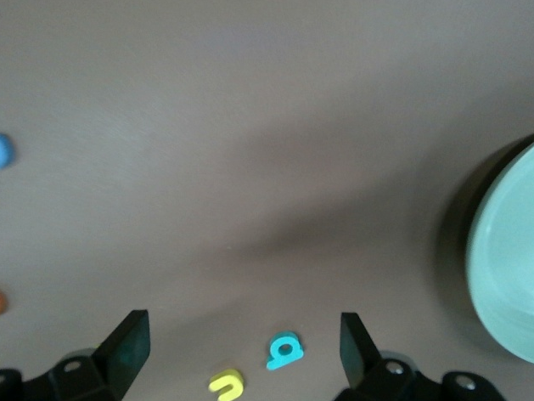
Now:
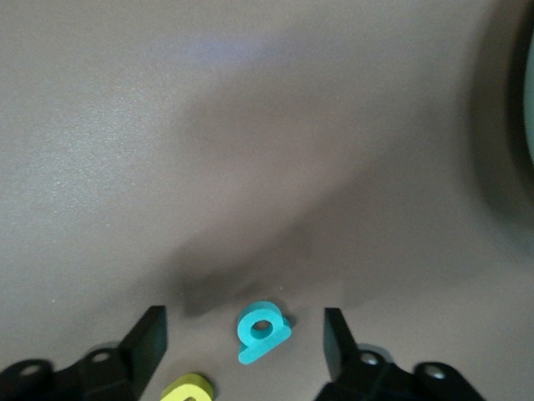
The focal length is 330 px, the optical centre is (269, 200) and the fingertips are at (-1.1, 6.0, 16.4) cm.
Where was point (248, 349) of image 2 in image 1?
[274, 360]
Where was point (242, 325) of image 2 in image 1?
[273, 345]
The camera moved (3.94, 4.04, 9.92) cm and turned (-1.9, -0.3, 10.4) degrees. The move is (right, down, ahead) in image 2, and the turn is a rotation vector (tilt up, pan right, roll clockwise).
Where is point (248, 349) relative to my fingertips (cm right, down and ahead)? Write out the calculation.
Match in image 1: (274, 360)
Lens distortion: small
With the camera's turn undone = (274, 360) rotated by (1.9, 0.3, -10.4) degrees = (303, 343)
Parallax in x = 303 - 248 = 55 px
Pixels from centre = 303 - 269 = 34 px
Depth = (focal length * move right - pixels from centre * move ahead) / parallax = (330 * 3.94 - 34 * 9.92) / 55 = (1300.2 - 337.28) / 55 = 962.92 / 55 = 17.5 cm
Right of the camera = (x - centre x) * depth / focal length = (248 - 269) * 17.5 / 330 = -1.1 cm
Down from the camera = (y - centre y) * depth / focal length = (349 - 200) * 17.5 / 330 = 7.9 cm
From the fingertips = (right, down, depth) - fingertips = (-1.1, 7.9, 17.5) - (-1.1, 6.0, 16.4) = (0.0, 1.9, 1.1) cm
Between the fingers? no
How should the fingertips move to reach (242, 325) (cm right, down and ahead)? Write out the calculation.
Match in image 1: (273, 345)
Lens distortion: small
With the camera's turn undone = (273, 345) rotated by (1.9, 0.3, -10.4) degrees = (299, 329)
Parallax in x = 299 - 242 = 57 px
Pixels from centre = 299 - 269 = 30 px
Depth = (focal length * move right - pixels from centre * move ahead) / parallax = (330 * 3.94 - 30 * 9.92) / 57 = (1300.2 - 297.6) / 57 = 1002.6 / 57 = 17.6 cm
Right of the camera = (x - centre x) * depth / focal length = (242 - 269) * 17.6 / 330 = -1.4 cm
Down from the camera = (y - centre y) * depth / focal length = (325 - 200) * 17.6 / 330 = 6.7 cm
From the fingertips = (right, down, depth) - fingertips = (-1.4, 6.7, 17.6) - (-1.1, 6.0, 16.4) = (-0.3, 0.7, 1.2) cm
Between the fingers? maybe
